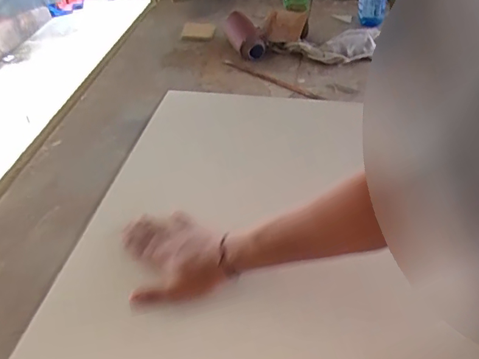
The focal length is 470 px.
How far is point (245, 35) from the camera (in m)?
1.00
